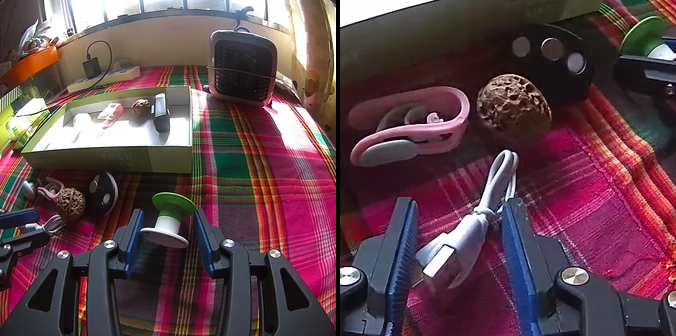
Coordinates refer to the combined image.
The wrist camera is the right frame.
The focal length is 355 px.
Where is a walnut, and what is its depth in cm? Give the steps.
Pixel: (513, 110)
Edges: (485, 85), (540, 140)
Span in pixels = √((540 − 485)² + (140 − 85)²) = 78 px
Real span ≈ 3.0 cm
Depth = focal length × real span / span in pixels = 355 × 3.0 / 78 = 13.7 cm
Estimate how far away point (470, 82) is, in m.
0.169
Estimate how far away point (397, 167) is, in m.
0.140
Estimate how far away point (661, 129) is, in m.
0.162
